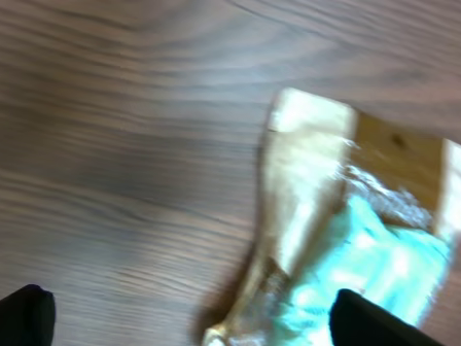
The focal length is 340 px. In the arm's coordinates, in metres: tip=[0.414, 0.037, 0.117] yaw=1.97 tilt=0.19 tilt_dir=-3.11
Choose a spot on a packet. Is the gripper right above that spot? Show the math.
Packet: pixel (347, 163)
Where the gripper would land: (172, 184)
Gap right in the image ≈ 0.107 m
Gap up in the image ≈ 0.015 m
Image right, in the arm's axes = (cos(yaw), sin(yaw)) = (cos(1.97), sin(1.97)) = (-0.389, 0.921)
Image up, in the arm's axes = (-sin(yaw), cos(yaw)) = (-0.921, -0.389)
Move = gap right × image right + gap up × image up = 0.107 × (-0.389, 0.921) + 0.015 × (-0.921, -0.389) = (-0.055, 0.093) m
Target = tip + move = (0.414, 0.037) + (-0.055, 0.093) = (0.359, 0.130) m
Distance to move = √((-0.055)² + 0.093²) = 0.108 m
Lined up (within 0.02 m)? 0.108 ≥ 0.02, so no
